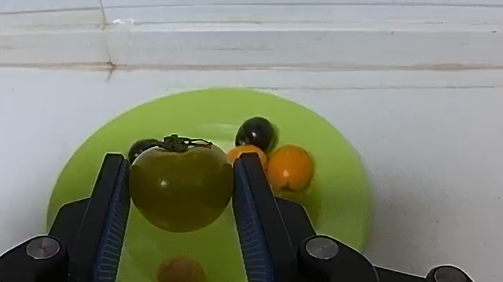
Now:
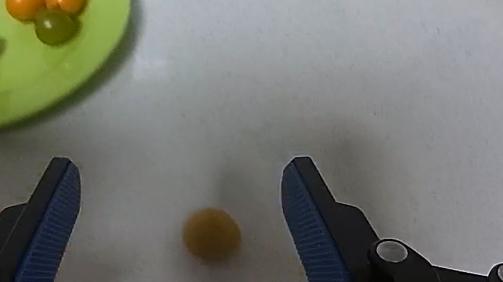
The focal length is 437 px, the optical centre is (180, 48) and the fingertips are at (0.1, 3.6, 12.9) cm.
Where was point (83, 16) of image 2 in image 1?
[309, 189]
